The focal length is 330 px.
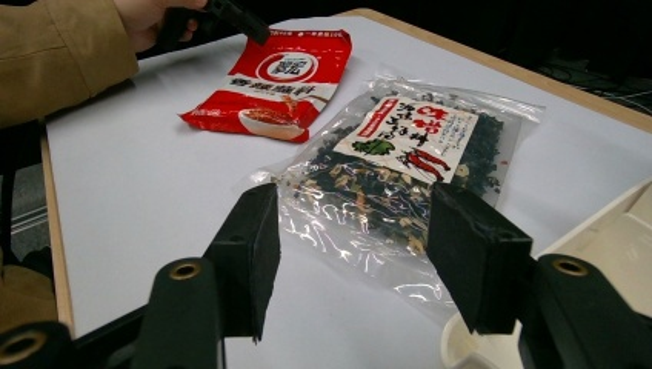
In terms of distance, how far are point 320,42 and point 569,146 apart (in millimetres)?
321

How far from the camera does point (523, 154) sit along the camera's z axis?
314 mm

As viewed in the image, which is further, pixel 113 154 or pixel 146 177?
pixel 113 154

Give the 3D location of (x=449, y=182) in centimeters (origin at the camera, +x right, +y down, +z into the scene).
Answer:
(9.7, -0.3, 26.0)

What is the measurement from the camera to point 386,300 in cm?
21.9

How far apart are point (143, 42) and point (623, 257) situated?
0.534 m

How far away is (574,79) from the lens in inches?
67.42

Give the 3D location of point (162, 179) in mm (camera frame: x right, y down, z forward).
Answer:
(-153, -6, 313)

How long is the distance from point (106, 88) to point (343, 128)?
336 mm

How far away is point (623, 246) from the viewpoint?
0.218 m

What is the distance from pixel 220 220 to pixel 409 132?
0.606 feet

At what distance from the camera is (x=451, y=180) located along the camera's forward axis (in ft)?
0.862

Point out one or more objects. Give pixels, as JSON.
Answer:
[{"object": "crinkly clear bag", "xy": [400, 168]}]

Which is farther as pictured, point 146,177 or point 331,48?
point 331,48

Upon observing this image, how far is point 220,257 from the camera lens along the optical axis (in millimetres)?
71

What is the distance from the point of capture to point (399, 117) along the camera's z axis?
13.00 inches

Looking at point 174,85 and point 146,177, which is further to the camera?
point 174,85

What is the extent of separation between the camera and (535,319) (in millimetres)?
66
